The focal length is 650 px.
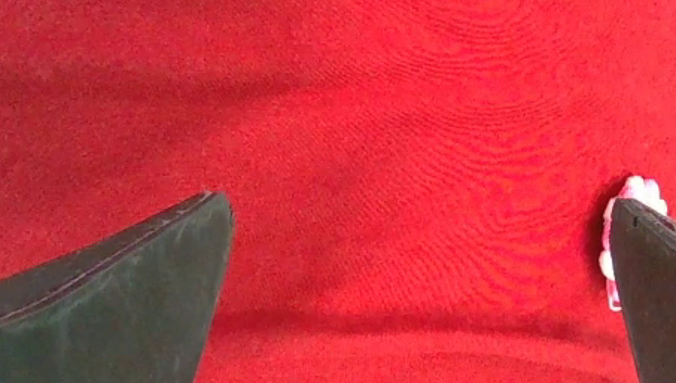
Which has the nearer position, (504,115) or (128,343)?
(128,343)

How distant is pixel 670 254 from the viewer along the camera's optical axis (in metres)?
0.103

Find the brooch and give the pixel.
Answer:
(636,187)

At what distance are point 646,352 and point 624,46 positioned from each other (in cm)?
23.0

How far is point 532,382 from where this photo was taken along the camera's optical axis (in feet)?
1.056

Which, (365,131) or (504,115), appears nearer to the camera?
(365,131)

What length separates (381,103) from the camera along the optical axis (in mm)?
247

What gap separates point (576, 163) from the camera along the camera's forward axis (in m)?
0.305

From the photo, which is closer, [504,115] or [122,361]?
[122,361]

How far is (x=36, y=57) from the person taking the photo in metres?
0.191

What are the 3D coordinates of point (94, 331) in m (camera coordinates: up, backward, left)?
(-0.020, -0.102, 0.034)

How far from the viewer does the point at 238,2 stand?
0.701 feet

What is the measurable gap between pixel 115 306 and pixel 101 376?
0.40 inches

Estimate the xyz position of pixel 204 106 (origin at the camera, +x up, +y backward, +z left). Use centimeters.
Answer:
(2.8, -21.7, 4.2)

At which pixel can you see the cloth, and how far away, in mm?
(378, 24), 239 mm

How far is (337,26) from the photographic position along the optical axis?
0.759 feet

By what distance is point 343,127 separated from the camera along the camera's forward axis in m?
0.242

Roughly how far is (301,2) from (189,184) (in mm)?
72

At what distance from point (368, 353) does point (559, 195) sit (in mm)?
120
